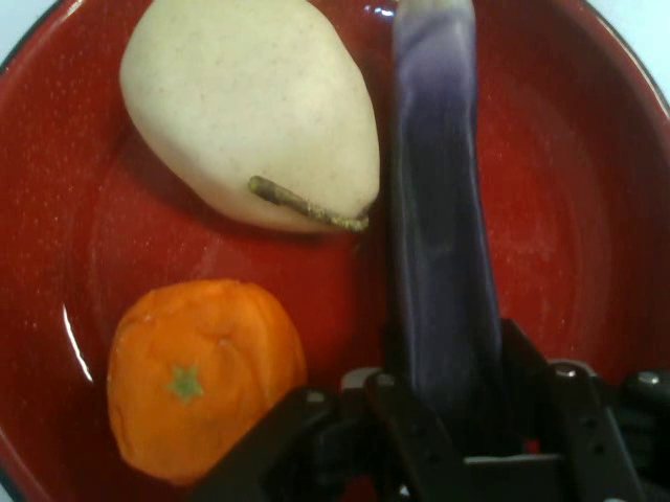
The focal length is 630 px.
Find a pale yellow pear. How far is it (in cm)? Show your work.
Location: (251, 114)
Endpoints: (130, 116), (374, 116)
Size in pixels = 374 - 130 = 244 px
Physical size ≈ 7.7 cm
Distance = focal length · physical size / size in pixels = 630 · 7.7 / 244 = 19.9 cm
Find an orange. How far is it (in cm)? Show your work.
Location: (204, 377)
Endpoints: (114, 438), (272, 297)
Size in pixels = √((272 - 114)² + (438 - 297)²) = 212 px
Physical size ≈ 5.8 cm
Distance = focal length · physical size / size in pixels = 630 · 5.8 / 212 = 17.2 cm
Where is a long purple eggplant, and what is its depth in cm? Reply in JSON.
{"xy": [446, 208], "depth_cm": 18.5}
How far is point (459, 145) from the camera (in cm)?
19.0
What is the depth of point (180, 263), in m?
0.23
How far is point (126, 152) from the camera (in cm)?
23.6
